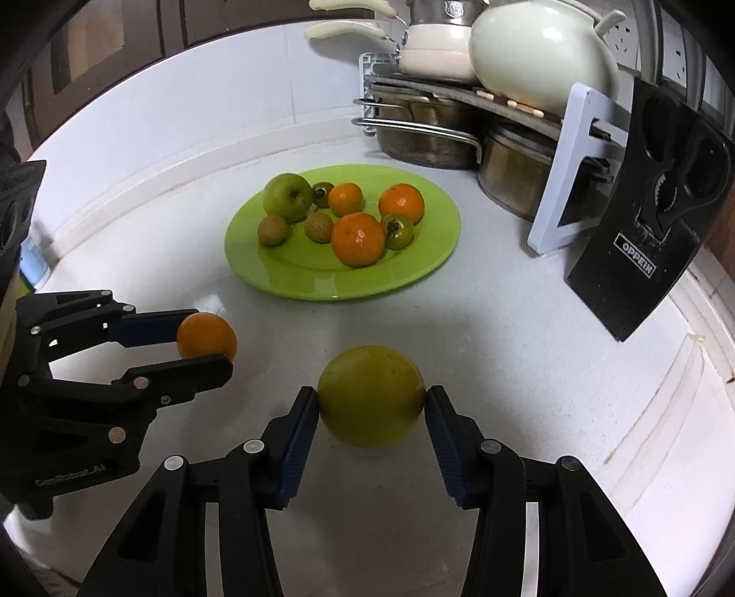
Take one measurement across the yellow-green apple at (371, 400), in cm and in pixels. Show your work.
Physical size ≈ 4.5 cm
Edges: (371, 345), (371, 447)
Size in the image = 447 − 345 = 102 px
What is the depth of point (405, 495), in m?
0.126
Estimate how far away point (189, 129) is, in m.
0.329
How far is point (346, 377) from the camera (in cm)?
11.5
